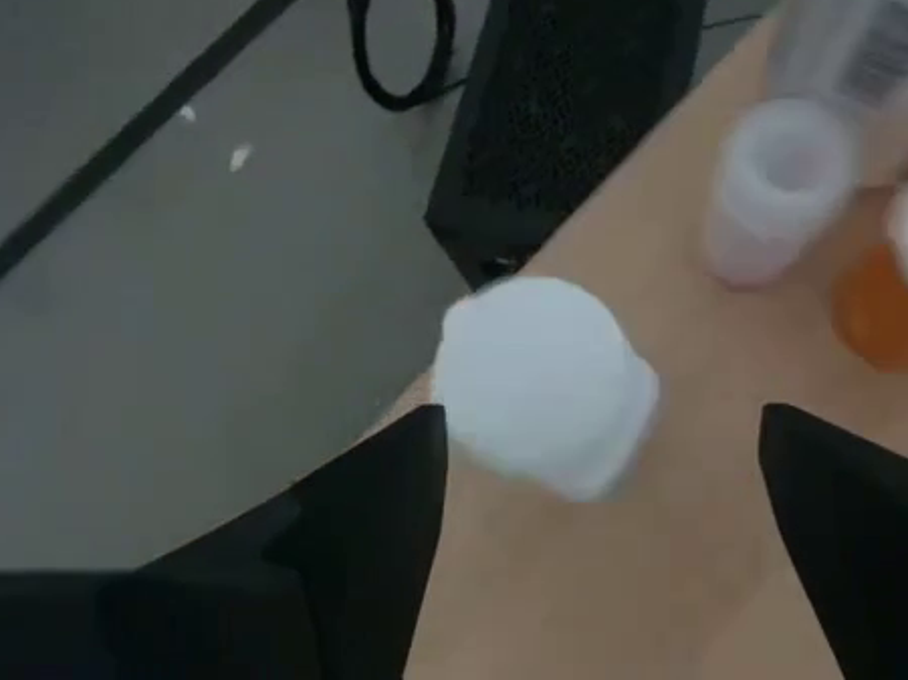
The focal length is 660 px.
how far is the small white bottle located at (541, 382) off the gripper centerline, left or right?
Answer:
0.011m to the left to line up with the small white bottle located at (541, 382).
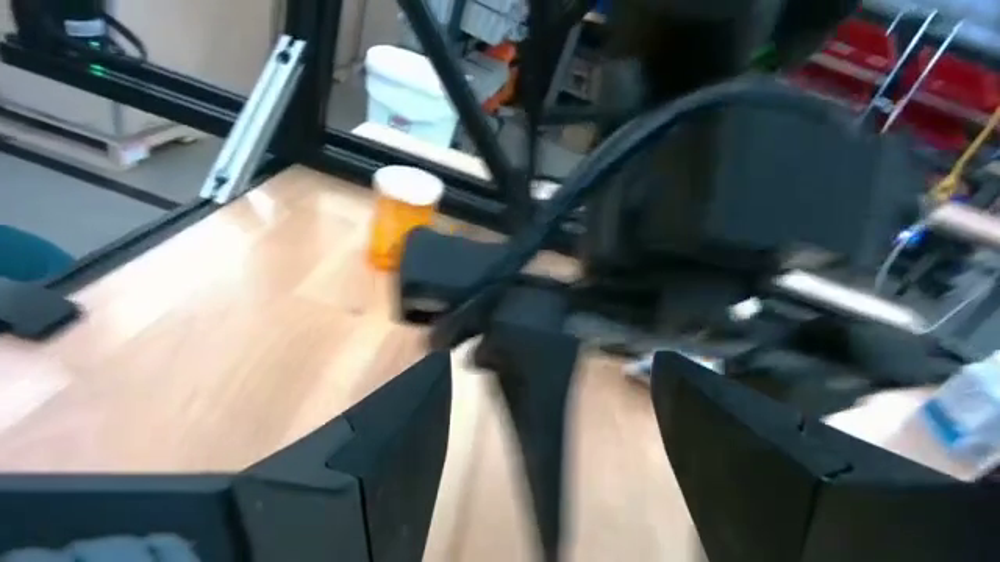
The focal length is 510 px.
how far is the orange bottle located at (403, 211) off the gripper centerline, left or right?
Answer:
0.079m to the left to line up with the orange bottle located at (403, 211).
